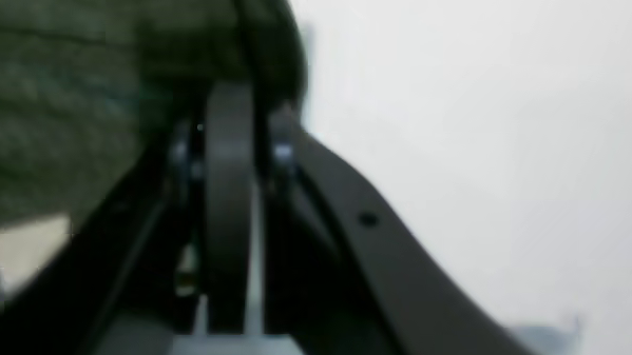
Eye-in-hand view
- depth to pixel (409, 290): 7 centimetres
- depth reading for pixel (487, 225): 15 centimetres
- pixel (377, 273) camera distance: 7 centimetres
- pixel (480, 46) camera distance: 13 centimetres
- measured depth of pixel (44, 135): 11 centimetres
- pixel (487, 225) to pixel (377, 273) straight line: 9 centimetres
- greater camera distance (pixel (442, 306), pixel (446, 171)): Pixel (446, 171)
